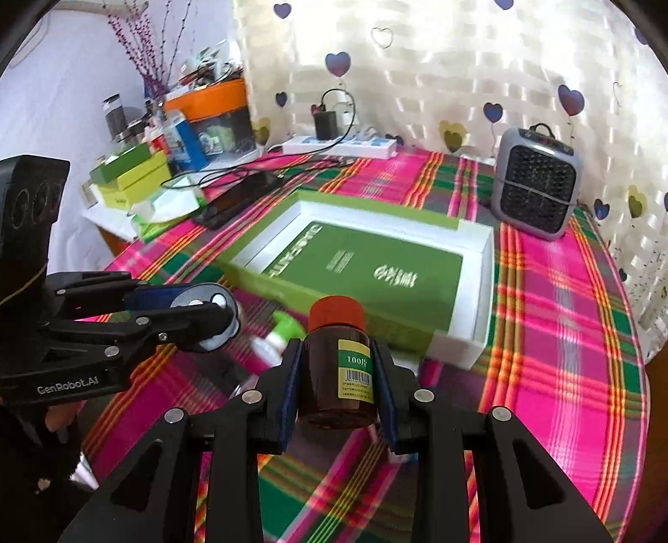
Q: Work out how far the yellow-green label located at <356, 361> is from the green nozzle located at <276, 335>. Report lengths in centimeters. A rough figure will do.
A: Approximately 10 centimeters.
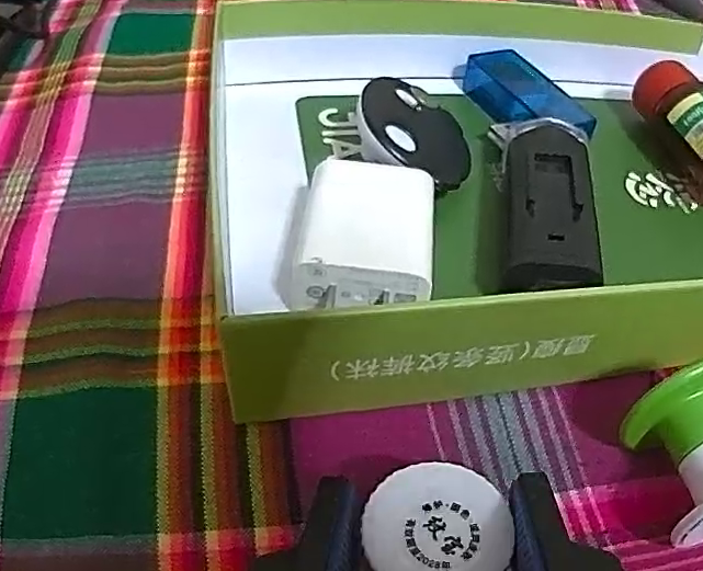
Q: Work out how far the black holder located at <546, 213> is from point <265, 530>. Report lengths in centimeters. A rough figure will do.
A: Approximately 11 centimeters.
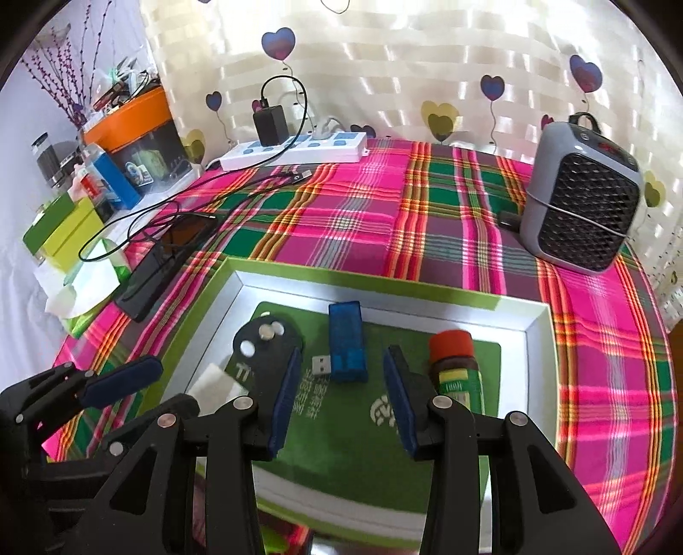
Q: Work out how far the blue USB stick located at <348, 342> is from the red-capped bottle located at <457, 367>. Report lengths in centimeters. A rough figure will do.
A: Approximately 7 centimeters.
